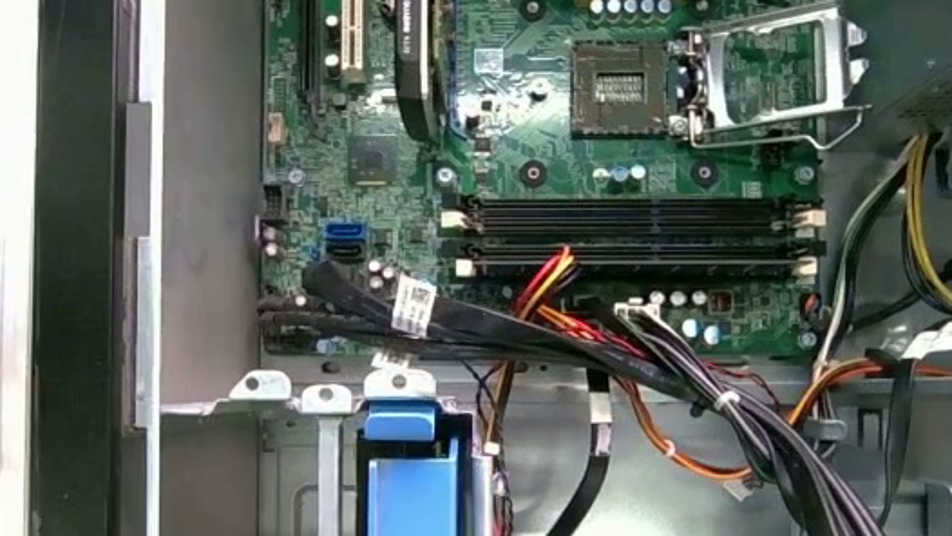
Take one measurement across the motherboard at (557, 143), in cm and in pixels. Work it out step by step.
Physical size ≈ 23.5 cm
Opposite edges: (263, 143), (804, 143)
Apparent size = 804 - 263 = 541 px
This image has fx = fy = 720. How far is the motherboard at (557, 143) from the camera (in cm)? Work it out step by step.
Distance = focal length · physical size / apparent size = 720 · 23.5 / 541 = 31.3 cm
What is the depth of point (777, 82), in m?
0.31
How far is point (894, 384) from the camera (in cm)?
24.0
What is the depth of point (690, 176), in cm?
31.3
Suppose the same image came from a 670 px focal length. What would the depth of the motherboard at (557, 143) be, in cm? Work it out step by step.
Distance = focal length · physical size / apparent size = 670 · 23.5 / 541 = 29.1 cm
